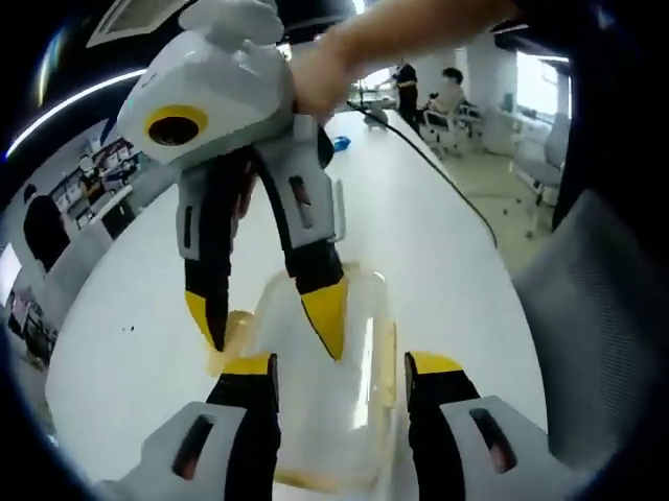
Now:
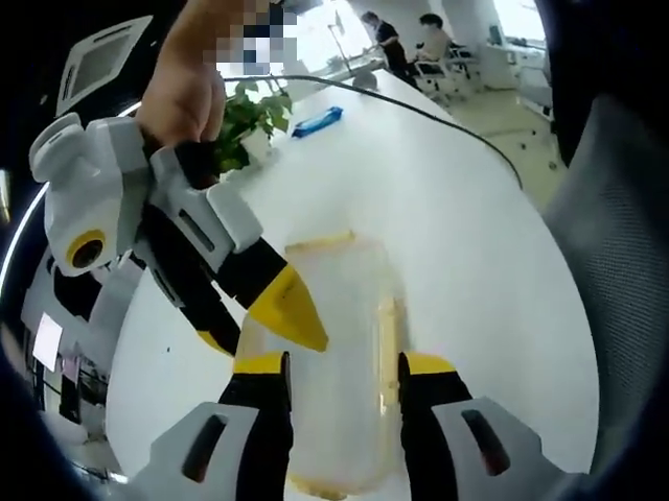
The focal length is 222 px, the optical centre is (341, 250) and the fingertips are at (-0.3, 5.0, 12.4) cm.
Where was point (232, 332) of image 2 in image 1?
[221, 316]
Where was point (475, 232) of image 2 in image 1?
[453, 283]
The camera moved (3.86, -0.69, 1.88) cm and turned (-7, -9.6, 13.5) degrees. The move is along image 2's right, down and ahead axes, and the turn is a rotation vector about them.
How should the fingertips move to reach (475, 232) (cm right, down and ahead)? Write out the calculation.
Same point in image 1: (453, 283)
Lens distortion: too large to triangulate
Depth by eye ~ 19.9 cm
Right of the camera ~ 13.8 cm
Down from the camera ~ -1.9 cm
Offset = (right, down, depth) - fingertips = (13.8, -1.9, 19.9) - (-0.3, 5.0, 12.4) = (14.1, -6.9, 7.5) cm
Is that point where the fingertips would close? no
